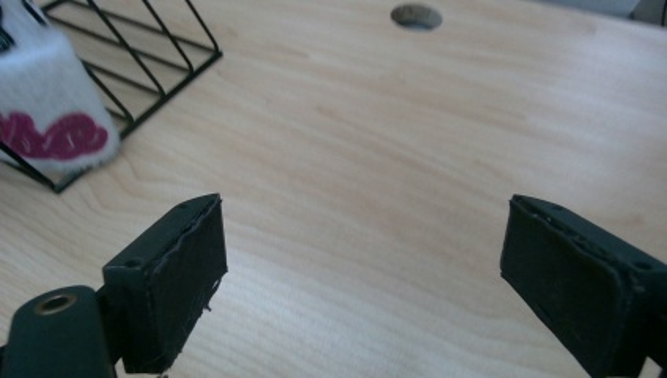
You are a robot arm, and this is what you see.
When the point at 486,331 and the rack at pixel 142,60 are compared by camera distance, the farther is the rack at pixel 142,60.
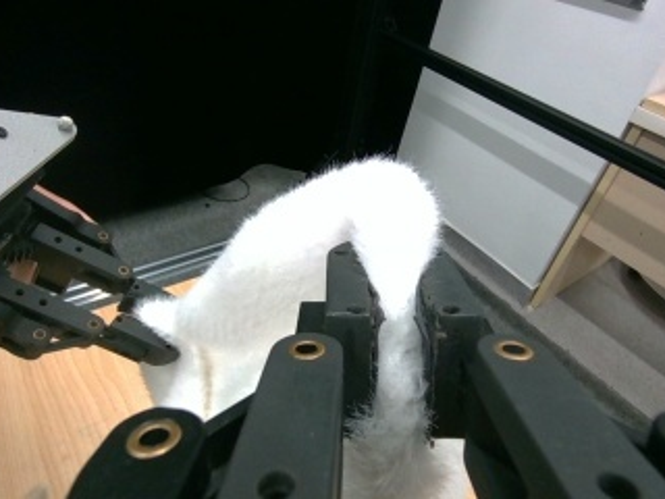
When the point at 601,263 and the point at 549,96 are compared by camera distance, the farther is the point at 601,263.
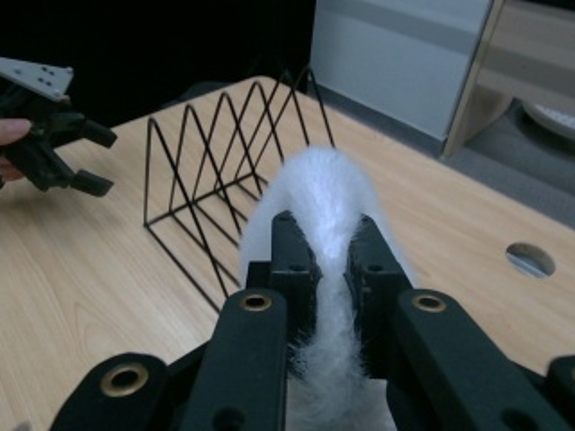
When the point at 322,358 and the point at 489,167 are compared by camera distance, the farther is the point at 489,167.
